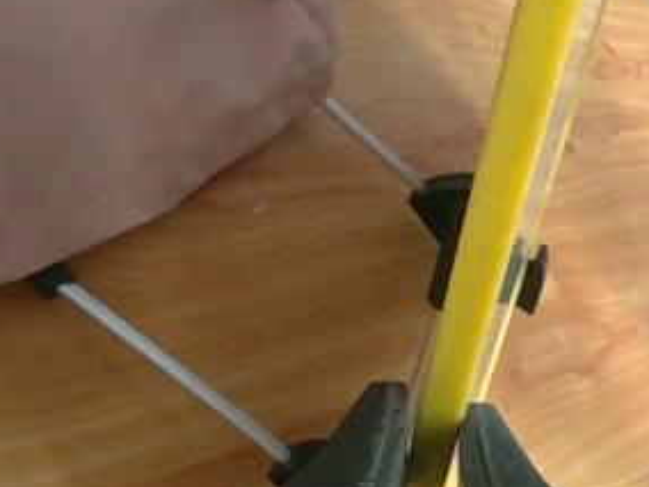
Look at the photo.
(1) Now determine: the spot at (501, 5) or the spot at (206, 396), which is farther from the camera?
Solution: spot at (501, 5)
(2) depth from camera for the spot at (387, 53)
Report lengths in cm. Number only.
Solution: 46.7
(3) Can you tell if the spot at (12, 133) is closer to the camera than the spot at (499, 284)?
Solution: no
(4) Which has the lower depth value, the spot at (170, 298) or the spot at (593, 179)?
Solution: spot at (170, 298)
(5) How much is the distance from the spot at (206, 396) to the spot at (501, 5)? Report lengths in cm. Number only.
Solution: 35.4
